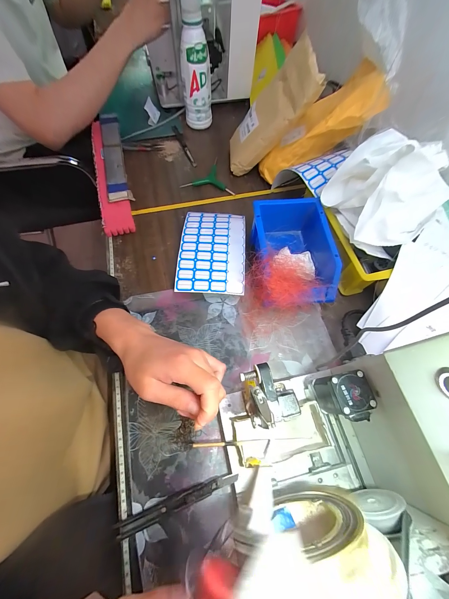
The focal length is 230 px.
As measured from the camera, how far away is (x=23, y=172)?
0.649 metres

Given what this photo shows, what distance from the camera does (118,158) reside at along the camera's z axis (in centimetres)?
51.0

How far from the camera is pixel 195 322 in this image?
0.394 meters

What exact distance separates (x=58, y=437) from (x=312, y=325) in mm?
400

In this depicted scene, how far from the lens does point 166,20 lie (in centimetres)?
52.1

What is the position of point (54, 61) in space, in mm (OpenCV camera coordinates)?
(-458, -641, 626)

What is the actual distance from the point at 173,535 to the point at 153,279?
363mm

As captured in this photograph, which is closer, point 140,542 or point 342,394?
point 342,394

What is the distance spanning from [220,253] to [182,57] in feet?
1.468

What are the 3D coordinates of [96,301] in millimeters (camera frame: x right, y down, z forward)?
(-170, 2, 307)

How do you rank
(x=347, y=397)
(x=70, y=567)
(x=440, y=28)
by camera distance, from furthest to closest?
(x=440, y=28), (x=70, y=567), (x=347, y=397)

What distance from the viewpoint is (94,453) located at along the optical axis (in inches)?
14.97

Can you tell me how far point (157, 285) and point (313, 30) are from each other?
894 mm

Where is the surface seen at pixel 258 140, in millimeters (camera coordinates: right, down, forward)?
(70, -325, 475)

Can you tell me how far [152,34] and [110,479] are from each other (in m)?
0.998

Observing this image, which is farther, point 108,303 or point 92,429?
point 92,429

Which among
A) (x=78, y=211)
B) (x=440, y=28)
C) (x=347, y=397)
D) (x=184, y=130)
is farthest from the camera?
(x=78, y=211)

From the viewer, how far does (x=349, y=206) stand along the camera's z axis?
38.4 centimetres

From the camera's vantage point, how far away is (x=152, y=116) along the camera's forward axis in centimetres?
59.3

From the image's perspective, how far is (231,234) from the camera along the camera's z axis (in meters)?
0.449

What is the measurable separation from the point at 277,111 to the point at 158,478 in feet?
2.067

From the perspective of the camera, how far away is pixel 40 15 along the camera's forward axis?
60.3 centimetres

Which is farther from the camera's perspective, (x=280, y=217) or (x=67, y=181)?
(x=67, y=181)
